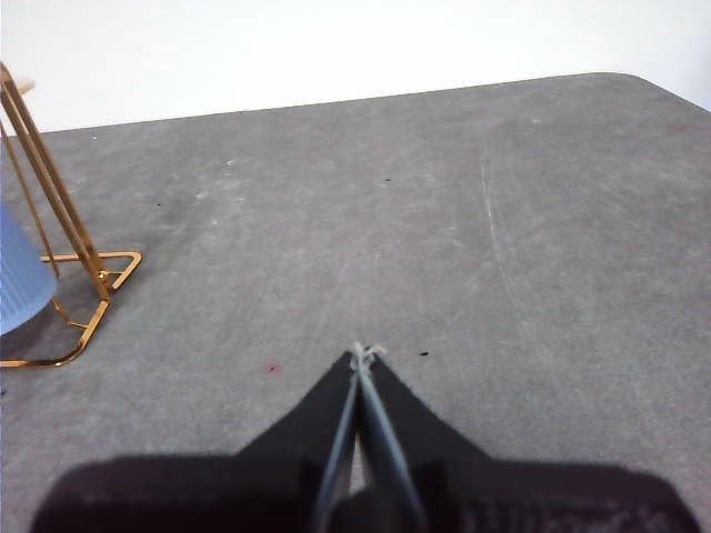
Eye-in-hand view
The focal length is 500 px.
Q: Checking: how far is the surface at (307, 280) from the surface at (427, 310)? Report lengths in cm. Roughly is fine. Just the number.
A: 9
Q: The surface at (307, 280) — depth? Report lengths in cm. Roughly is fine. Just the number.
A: 36
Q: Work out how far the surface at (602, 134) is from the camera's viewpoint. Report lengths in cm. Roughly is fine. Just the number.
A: 54
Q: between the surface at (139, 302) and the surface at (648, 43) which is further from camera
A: surface at (648, 43)
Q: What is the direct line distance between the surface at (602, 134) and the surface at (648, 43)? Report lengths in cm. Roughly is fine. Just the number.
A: 30
